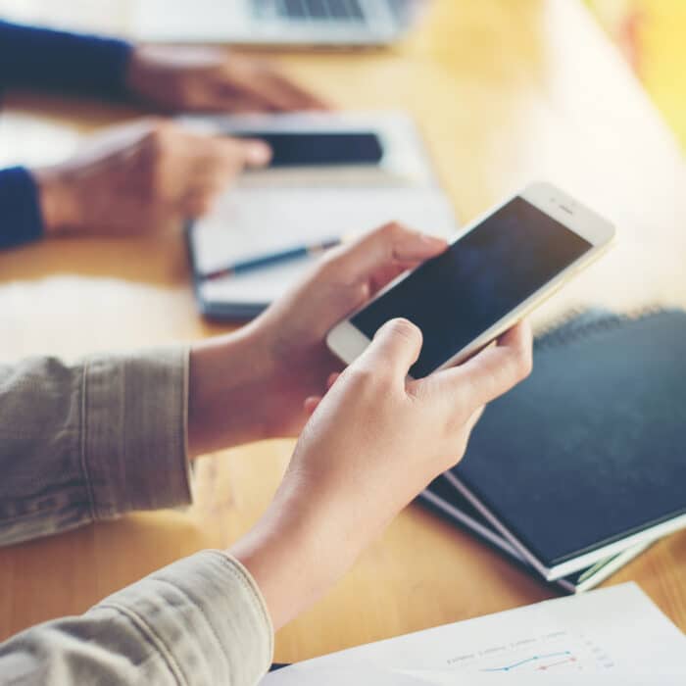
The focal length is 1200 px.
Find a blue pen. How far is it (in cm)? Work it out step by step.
Position in the image: (271, 259)
Opposite edges: (201, 277), (340, 241)
Span in the image = √((340 − 201)² + (277 − 241)²) = 144 px
Physical span ≈ 9.1 cm
Distance from the camera = focal length × physical span / span in the image = 1200 × 9.1 / 144 = 75.8 cm
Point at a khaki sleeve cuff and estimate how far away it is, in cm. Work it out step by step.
Position in the image: (135, 432)
Opposite edges: (129, 511), (139, 352)
Span in the image = √((139 − 129)² + (511 − 352)²) = 159 px
Physical span ≈ 8.2 cm
Distance from the camera = focal length × physical span / span in the image = 1200 × 8.2 / 159 = 61.9 cm
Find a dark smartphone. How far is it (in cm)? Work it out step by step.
Position in the image: (319, 147)
Opposite edges: (229, 133), (382, 151)
Span in the image = √((382 − 229)² + (151 − 133)²) = 154 px
Physical span ≈ 11.0 cm
Distance from the camera = focal length × physical span / span in the image = 1200 × 11.0 / 154 = 85.7 cm
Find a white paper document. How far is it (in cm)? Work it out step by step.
Position in the image: (297, 227)
Opposite edges: (195, 257), (444, 196)
Span in the image = √((444 − 195)² + (257 − 196)²) = 256 px
Physical span ≈ 17.1 cm
Distance from the camera = focal length × physical span / span in the image = 1200 × 17.1 / 256 = 80.2 cm
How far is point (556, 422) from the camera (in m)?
0.644
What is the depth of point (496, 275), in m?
0.631
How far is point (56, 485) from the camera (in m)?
0.608
